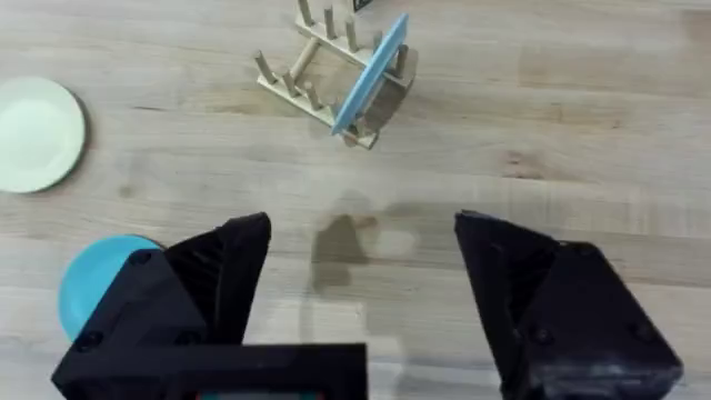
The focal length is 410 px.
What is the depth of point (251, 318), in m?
0.380
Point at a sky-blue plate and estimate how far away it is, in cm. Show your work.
Location: (94, 267)
Edges: (59, 315), (133, 235)
Size in the image = √((133 - 59)² + (315 - 235)²) = 109 px
Actual size ≈ 9.8 cm
Depth = focal length · actual size / size in the image = 410 · 9.8 / 109 = 36.9 cm
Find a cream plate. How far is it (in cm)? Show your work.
Location: (40, 111)
Edges: (42, 78), (42, 188)
Size in the image = 188 - 78 = 110 px
Actual size ≈ 11.2 cm
Depth = focal length · actual size / size in the image = 410 · 11.2 / 110 = 41.7 cm
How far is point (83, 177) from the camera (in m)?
0.397
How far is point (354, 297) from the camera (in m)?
0.380
